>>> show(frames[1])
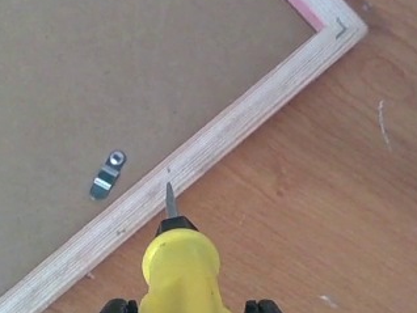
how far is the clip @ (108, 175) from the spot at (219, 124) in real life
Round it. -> That's roughly 6 centimetres.
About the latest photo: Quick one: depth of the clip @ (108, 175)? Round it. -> Approximately 23 centimetres.
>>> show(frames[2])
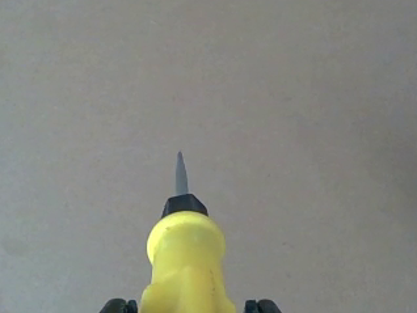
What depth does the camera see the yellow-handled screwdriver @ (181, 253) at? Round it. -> The depth is 11 centimetres.
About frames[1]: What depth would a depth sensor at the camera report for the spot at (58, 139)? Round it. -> Its depth is about 23 centimetres.
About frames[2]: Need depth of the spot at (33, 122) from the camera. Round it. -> Maybe 30 centimetres.
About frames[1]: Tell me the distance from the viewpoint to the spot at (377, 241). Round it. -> I'd estimate 24 centimetres.
